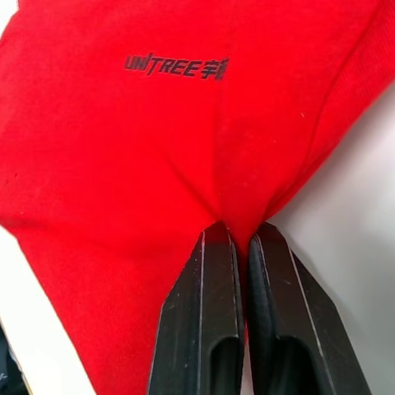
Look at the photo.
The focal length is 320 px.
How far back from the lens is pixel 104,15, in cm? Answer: It's about 16.2 centimeters away.
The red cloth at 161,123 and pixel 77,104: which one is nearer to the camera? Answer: The red cloth at 161,123 is in front.
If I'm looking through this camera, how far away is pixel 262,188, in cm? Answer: 8.1 centimeters, roughly.
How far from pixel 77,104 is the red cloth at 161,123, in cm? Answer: Roughly 6.6 centimeters.
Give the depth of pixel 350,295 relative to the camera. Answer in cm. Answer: It's roughly 8.3 centimeters from the lens.
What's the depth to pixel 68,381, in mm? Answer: 135 millimeters.
